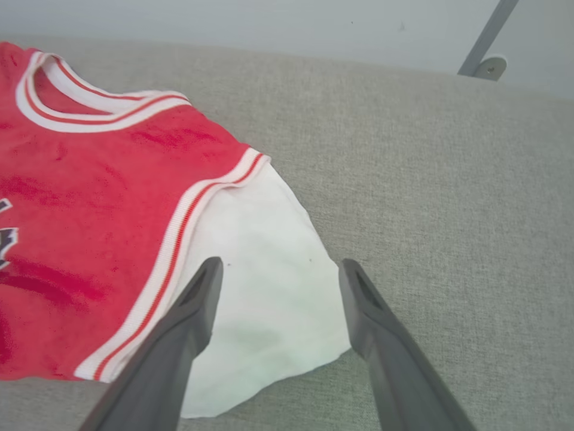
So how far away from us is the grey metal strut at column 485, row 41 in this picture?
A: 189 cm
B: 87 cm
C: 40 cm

C

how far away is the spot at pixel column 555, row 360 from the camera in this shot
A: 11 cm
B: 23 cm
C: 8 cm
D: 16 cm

D

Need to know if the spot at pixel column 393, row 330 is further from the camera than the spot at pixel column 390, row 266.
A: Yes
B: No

B

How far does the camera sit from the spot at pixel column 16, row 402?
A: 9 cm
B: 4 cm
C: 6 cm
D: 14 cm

D

